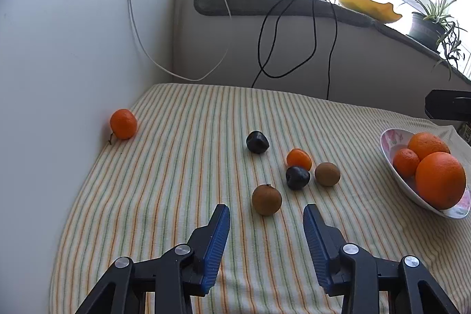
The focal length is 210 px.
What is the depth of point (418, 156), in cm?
23.6
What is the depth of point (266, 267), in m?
0.14
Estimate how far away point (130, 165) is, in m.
0.19
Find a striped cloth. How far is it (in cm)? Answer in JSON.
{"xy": [154, 186], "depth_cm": 17.8}
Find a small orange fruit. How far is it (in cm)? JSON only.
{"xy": [441, 180], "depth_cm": 16.5}
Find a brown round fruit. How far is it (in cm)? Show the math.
Position in the image: (266, 197)
Opposite edges: (255, 189), (277, 211)
Size in the image = √((277 - 255)² + (211 - 189)²) = 31 px
Actual size ≈ 2.6 cm
Distance = focal length · actual size / size in the image = 210 · 2.6 / 31 = 17.6 cm
